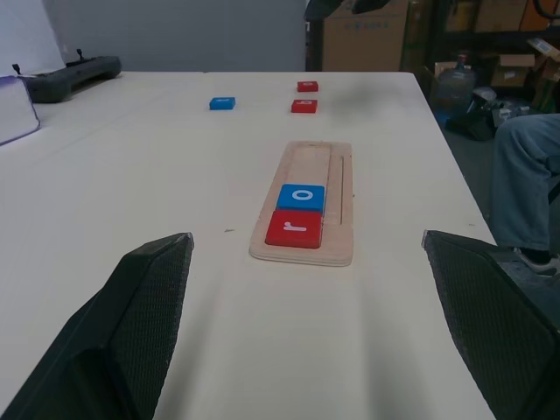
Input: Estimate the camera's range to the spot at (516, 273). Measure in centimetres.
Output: approx. 7 centimetres
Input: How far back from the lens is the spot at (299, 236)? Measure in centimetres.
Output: approx. 21 centimetres
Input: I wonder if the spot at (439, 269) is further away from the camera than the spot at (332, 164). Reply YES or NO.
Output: NO
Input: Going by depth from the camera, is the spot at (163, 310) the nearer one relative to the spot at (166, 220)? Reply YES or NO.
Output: YES
